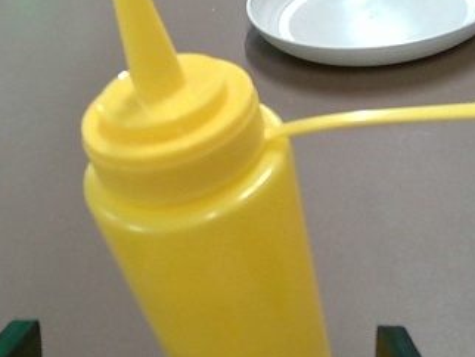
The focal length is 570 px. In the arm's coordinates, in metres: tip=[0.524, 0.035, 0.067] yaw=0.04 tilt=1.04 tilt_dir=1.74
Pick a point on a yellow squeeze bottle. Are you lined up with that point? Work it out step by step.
Yellow squeeze bottle: at (191, 182)
Spot straight below the gripper: (213, 337)
Gap right in the picture ~ 0.015 m (as if seen from straight overhead; perspective puts the point's pixel left of the landing spot)
Gap up in the picture ~ -0.013 m (as if seen from straight overhead; perspective puts the point's pixel above the landing spot)
Picture right, in the arm's axes = (cos(yaw), sin(yaw)) = (cos(0.04), sin(0.04)) = (0.999, 0.040)
Picture up, in the arm's axes = (-sin(yaw), cos(yaw)) = (-0.040, 0.999)
Move = gap right * picture right + gap up * picture up = 0.015 * (0.999, 0.040) + (-0.013) * (-0.040, 0.999) = (0.016, -0.012) m
New position = tip + move = (0.524, 0.035) + (0.016, -0.012) = (0.540, 0.023) m
Distance to move = sqrt(0.016**2 + (-0.012)**2) = 0.02000 m
Lined up (within 0.02 m)? 0.02000 >= 0.02, so no
